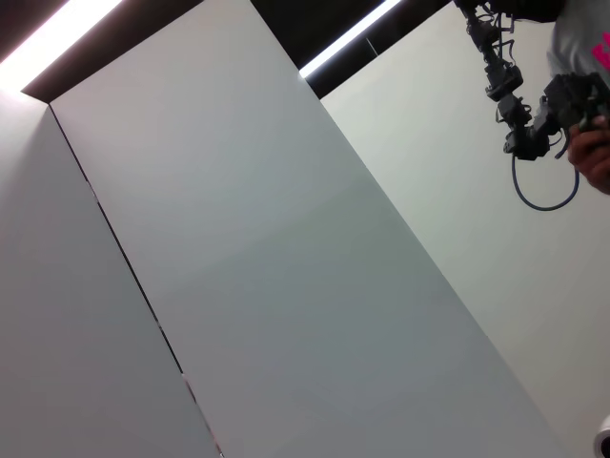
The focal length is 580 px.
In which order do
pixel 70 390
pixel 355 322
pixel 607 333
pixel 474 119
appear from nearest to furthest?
1. pixel 70 390
2. pixel 355 322
3. pixel 607 333
4. pixel 474 119

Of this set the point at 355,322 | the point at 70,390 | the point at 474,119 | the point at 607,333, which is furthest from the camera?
the point at 474,119

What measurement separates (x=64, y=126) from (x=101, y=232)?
233mm

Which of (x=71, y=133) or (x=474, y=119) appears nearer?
(x=71, y=133)

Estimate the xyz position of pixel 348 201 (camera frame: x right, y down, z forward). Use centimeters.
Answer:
(8.5, -5.1, 98.6)

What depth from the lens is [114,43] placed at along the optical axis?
3745 millimetres

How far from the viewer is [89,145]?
3.583 ft

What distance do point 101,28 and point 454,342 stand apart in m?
3.369

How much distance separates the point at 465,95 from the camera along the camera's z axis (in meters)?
2.625

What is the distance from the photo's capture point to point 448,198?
251.5 cm

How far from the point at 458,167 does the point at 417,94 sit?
464 mm

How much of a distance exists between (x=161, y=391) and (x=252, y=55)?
1.961 ft

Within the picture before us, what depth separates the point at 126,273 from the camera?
3.377ft

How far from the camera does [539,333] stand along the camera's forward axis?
2.125 m

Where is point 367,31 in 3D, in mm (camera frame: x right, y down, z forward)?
(532, -1543, 4514)

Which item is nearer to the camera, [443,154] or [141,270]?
[141,270]

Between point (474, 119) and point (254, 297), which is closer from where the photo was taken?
point (254, 297)

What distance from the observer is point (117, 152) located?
3.540 feet

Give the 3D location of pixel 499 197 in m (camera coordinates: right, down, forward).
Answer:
(0.822, -0.141, 2.384)

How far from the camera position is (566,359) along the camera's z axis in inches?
80.33

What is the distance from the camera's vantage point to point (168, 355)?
996 mm

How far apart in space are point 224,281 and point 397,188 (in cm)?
180.1

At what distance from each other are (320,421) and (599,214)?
1598 mm
